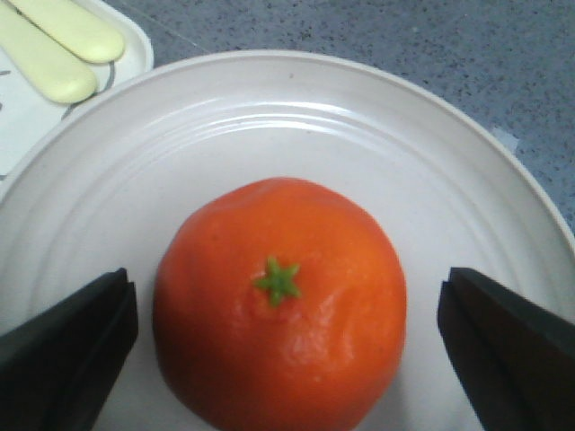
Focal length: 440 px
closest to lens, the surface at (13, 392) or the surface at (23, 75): The surface at (13, 392).
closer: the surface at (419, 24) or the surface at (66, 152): The surface at (66, 152).
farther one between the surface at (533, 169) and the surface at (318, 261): The surface at (533, 169).
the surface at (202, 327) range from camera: 10.4 cm.
